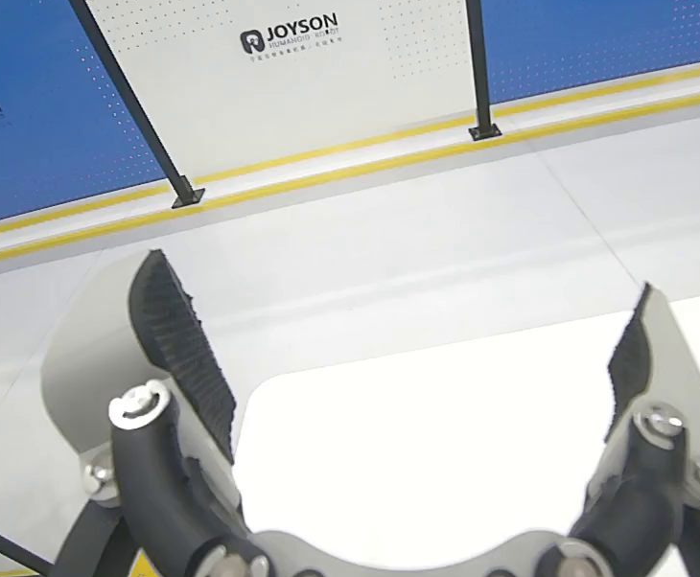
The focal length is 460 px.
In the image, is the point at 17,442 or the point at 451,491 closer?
the point at 451,491

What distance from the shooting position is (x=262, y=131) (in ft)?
6.82

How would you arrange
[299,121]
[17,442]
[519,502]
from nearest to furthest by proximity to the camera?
[519,502], [17,442], [299,121]

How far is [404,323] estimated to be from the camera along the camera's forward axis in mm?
1372

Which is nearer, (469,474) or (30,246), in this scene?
(469,474)

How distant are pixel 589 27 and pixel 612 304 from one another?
1327mm

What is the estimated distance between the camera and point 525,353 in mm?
437

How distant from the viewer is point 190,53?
72.97 inches

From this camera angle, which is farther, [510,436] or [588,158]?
[588,158]

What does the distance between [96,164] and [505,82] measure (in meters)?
1.84

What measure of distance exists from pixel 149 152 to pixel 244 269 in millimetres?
793

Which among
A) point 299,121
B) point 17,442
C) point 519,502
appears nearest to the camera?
point 519,502

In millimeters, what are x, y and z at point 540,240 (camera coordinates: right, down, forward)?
(627, -160, 1445)

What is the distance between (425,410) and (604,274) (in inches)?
43.06

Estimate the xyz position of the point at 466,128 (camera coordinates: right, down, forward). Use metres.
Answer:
(0.530, -0.736, 2.033)

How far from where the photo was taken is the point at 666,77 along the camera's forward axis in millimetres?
1860

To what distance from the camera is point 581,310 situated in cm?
120.5

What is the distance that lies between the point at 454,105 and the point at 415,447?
1908 mm

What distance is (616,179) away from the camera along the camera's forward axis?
1.55 m

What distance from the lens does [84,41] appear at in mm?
1804

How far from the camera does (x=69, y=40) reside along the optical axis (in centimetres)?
180.0

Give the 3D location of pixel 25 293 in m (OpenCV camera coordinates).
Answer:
(-1.308, 0.020, 2.012)

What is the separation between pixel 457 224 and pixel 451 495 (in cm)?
134.4
